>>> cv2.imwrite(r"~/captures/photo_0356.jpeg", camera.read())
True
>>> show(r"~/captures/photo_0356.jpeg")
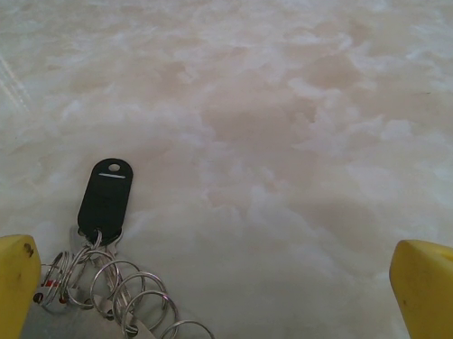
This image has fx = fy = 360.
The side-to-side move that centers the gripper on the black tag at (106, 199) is 0.055 m to the left.
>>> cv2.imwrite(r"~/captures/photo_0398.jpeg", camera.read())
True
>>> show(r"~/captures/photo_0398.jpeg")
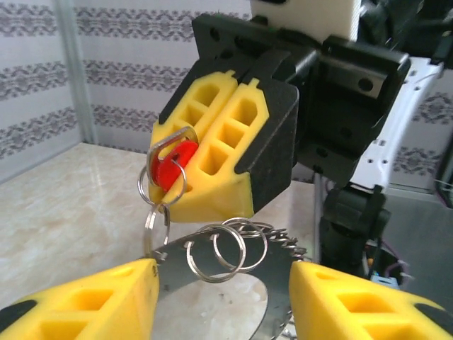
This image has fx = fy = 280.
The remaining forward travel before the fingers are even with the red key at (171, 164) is 0.028 m.
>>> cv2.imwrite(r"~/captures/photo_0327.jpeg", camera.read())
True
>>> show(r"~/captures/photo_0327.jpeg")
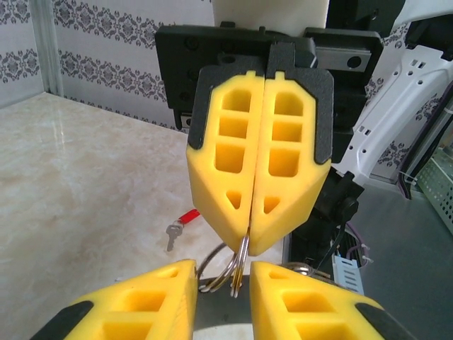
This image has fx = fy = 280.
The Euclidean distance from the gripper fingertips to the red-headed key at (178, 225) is 0.384 m.
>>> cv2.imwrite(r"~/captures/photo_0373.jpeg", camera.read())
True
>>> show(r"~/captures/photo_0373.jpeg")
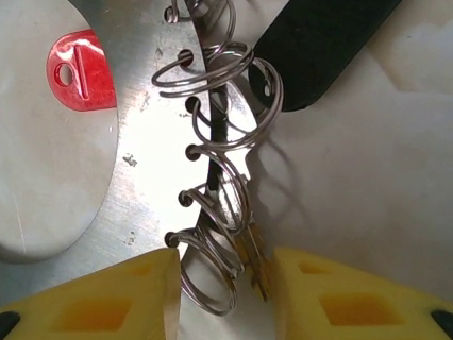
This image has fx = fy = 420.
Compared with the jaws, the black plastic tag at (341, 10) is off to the right.
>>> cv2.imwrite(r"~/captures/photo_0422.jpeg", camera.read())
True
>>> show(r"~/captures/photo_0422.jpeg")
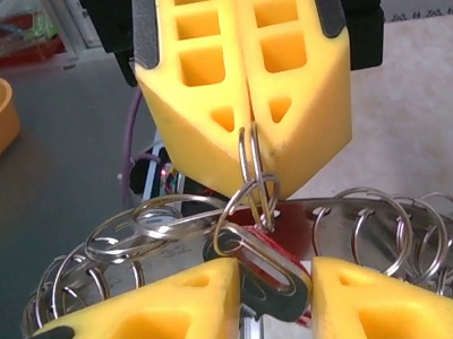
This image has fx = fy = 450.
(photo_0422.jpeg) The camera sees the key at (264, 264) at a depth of 0.098 m.
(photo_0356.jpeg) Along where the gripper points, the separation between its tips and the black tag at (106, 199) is 0.078 m.
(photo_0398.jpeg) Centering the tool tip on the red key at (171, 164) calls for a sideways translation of 0.020 m to the left.
